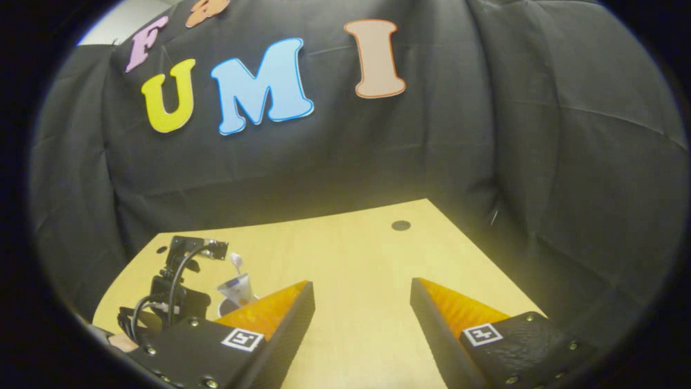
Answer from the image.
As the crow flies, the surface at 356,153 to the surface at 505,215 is 21.2 inches.
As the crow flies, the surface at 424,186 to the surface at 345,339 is 22.6 inches.
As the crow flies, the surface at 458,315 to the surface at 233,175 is 31.9 inches.
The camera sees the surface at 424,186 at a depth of 27.9 inches.
